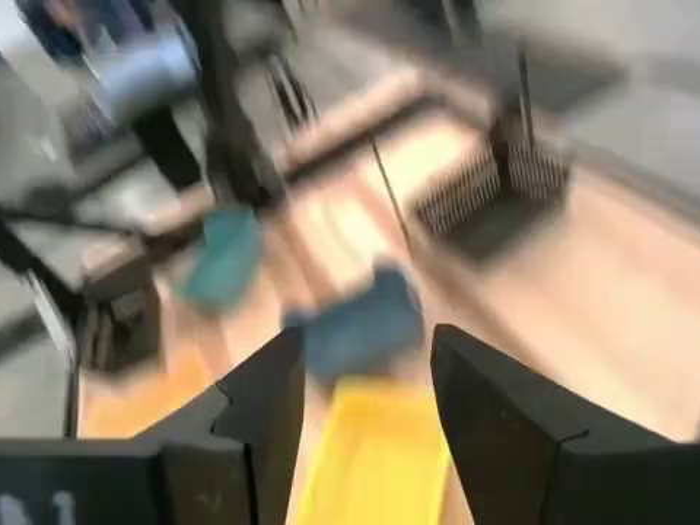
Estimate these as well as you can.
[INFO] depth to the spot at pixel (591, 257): 0.475 meters
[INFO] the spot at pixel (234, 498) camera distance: 0.046 meters
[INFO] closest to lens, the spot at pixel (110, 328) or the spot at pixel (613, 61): the spot at pixel (110, 328)
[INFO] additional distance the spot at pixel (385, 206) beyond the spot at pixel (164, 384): 0.121 meters
